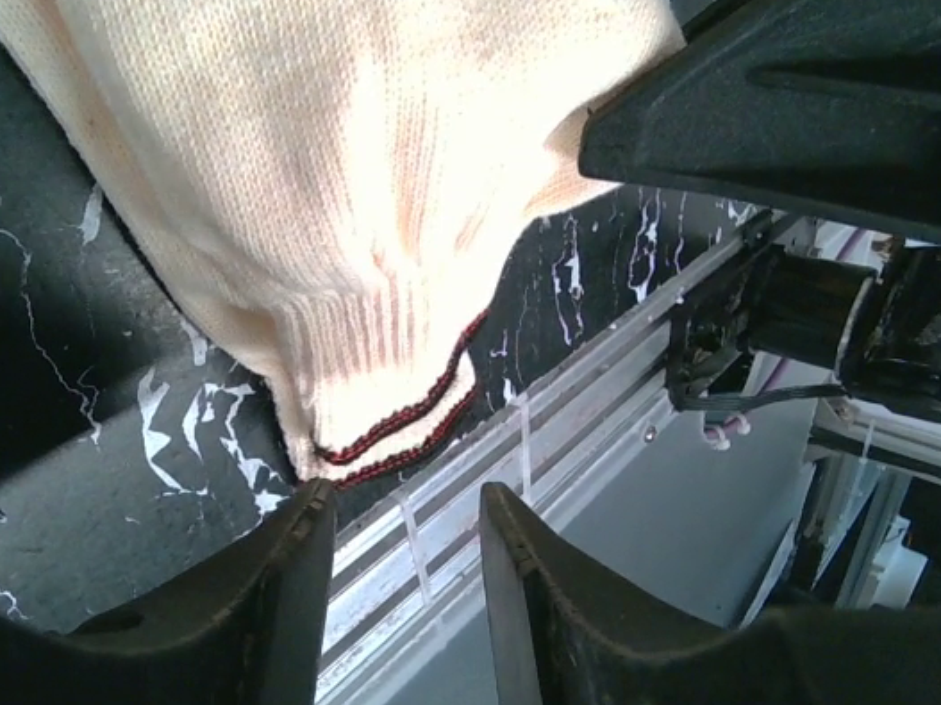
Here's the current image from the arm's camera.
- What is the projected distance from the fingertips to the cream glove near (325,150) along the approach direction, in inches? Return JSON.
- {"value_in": 1.2}
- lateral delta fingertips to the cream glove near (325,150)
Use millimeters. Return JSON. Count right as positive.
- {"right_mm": -14}
